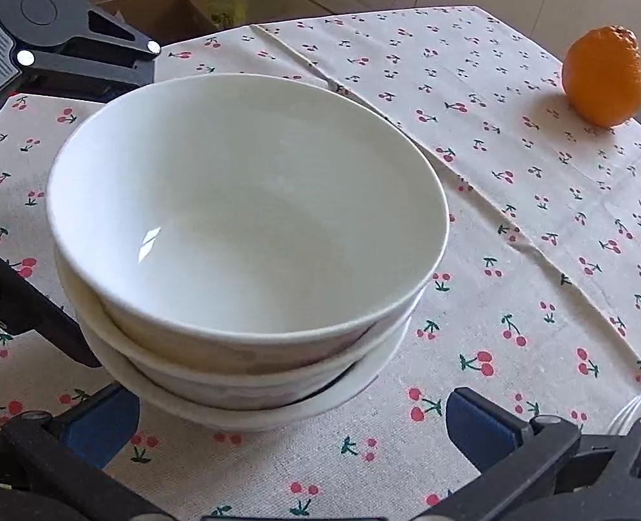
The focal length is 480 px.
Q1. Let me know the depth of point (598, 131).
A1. about 37.2cm

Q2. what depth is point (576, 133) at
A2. about 36.0cm

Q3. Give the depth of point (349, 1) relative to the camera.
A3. about 144.8cm

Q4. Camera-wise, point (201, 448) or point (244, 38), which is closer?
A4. point (201, 448)

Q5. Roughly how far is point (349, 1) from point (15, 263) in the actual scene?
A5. about 154.5cm

